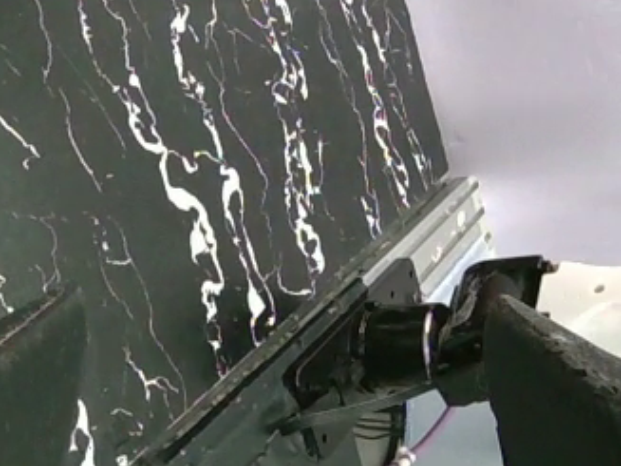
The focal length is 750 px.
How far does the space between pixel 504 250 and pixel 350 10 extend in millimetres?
325

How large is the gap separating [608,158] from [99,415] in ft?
1.78

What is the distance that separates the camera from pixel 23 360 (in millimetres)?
116

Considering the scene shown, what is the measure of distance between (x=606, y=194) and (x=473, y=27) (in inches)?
8.11

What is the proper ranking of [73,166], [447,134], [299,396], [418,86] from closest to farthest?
[73,166], [299,396], [418,86], [447,134]

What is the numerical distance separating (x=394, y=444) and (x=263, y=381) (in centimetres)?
17.1

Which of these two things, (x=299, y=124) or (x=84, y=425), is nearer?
(x=84, y=425)

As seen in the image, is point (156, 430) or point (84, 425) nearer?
point (84, 425)

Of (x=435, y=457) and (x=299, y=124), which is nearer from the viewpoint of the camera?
(x=299, y=124)

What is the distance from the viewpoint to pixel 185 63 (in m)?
0.43

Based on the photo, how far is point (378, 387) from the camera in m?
0.52

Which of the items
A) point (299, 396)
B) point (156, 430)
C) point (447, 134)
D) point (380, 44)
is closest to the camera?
point (156, 430)

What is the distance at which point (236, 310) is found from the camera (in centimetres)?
45.1

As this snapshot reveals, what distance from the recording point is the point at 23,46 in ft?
1.12

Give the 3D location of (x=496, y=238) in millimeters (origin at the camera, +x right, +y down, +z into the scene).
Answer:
(197, 6, 798)

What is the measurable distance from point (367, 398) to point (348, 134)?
8.01 inches

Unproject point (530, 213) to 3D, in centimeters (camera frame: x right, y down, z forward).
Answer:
(22.5, -2.0, 76.6)

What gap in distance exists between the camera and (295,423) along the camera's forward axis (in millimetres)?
482

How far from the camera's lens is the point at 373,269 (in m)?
0.59

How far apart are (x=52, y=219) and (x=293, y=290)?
197 mm

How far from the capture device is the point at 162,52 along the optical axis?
41.9 cm

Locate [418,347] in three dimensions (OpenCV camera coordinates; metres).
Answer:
(0.072, 0.076, 0.501)

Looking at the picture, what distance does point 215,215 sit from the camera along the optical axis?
443 millimetres
